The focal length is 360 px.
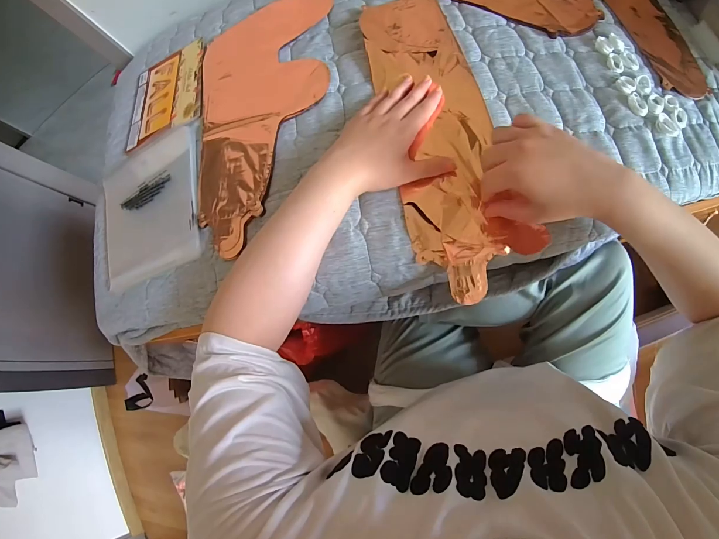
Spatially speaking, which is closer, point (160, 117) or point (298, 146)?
point (298, 146)

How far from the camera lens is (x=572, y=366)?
43.5 centimetres

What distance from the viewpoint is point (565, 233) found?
1.136 ft

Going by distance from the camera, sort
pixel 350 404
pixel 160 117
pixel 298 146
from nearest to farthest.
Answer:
pixel 298 146 → pixel 160 117 → pixel 350 404

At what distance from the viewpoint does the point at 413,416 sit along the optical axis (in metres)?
0.355

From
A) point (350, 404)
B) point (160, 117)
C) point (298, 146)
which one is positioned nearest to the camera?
point (298, 146)

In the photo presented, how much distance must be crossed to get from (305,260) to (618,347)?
46.6 centimetres

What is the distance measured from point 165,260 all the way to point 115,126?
1.080 feet

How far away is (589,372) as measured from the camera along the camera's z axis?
427mm

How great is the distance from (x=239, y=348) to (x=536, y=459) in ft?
1.003

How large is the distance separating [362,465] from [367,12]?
1.837 ft

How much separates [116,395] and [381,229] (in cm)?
153.8

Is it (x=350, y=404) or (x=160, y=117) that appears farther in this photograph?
(x=350, y=404)

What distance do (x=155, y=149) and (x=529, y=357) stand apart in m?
0.668

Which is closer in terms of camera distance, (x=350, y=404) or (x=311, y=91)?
(x=311, y=91)

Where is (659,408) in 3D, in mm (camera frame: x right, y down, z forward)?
(311, 147, 255)

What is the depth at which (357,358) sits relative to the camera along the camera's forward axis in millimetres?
1158

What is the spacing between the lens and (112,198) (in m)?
0.486

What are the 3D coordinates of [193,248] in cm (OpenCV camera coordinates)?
(-21.6, -2.7, 43.1)

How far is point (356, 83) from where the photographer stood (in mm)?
419

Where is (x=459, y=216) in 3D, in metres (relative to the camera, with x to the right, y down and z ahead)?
(0.105, -0.056, 0.363)

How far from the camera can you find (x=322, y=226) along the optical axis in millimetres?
365

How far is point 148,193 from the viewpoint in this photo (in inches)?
18.28
